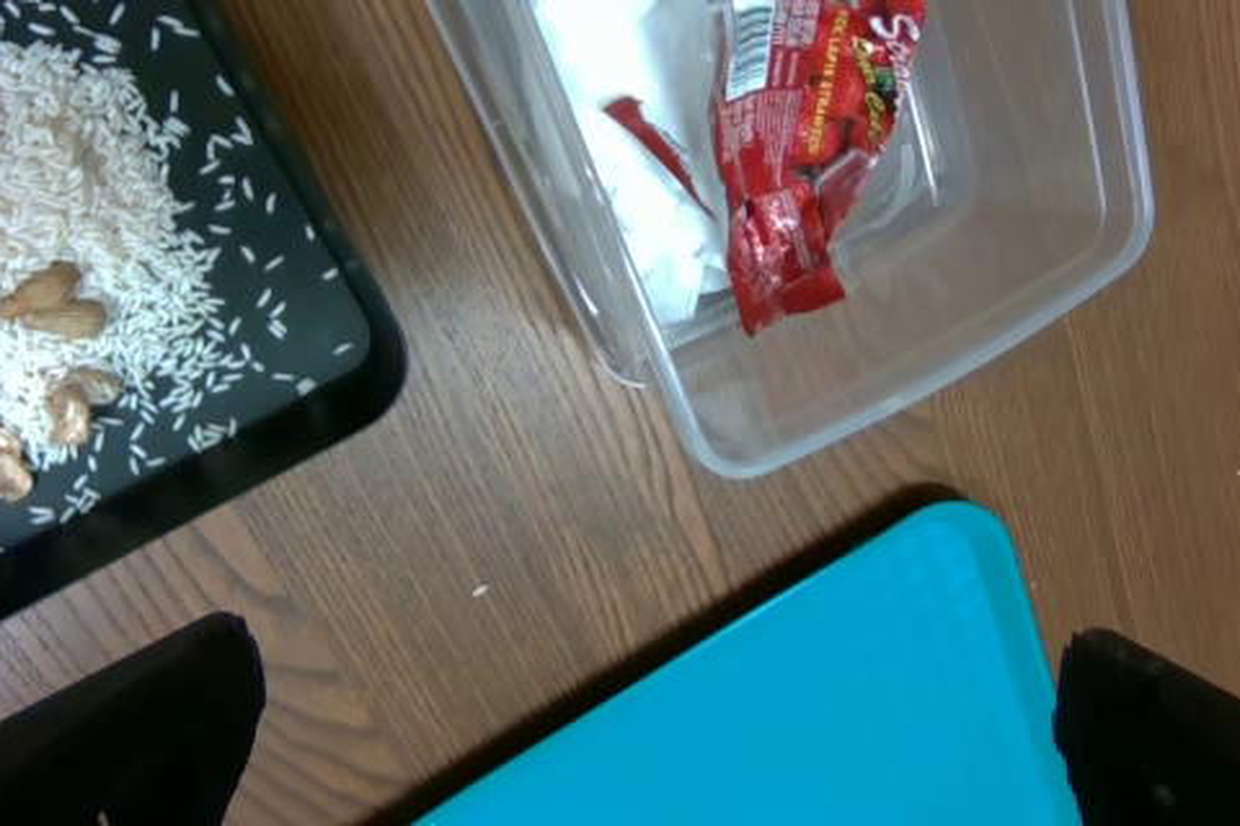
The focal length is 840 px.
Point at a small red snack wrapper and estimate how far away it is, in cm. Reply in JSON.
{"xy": [822, 34], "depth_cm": 26.7}
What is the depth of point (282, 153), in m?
0.278
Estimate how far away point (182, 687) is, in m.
0.080
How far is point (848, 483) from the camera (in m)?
0.396
